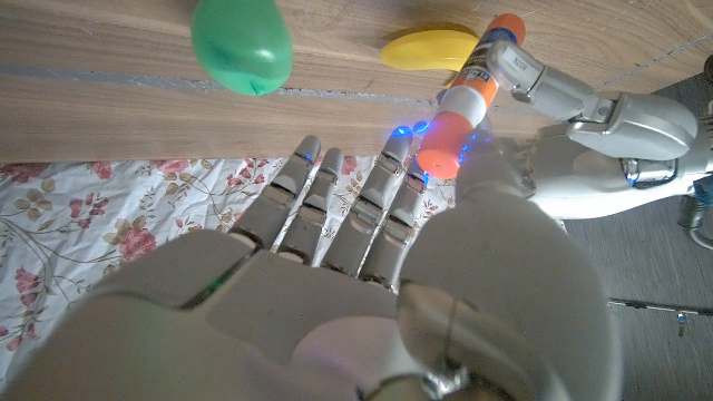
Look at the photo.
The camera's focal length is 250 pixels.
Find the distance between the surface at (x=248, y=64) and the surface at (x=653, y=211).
About 2.02 meters, straight-line.
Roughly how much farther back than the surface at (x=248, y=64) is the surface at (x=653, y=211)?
Something like 1.16 meters.
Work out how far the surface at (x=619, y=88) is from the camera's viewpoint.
Close to 0.52 meters.
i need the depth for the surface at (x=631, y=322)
It's about 1.45 meters away.
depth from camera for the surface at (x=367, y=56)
I'd estimate 0.30 meters.
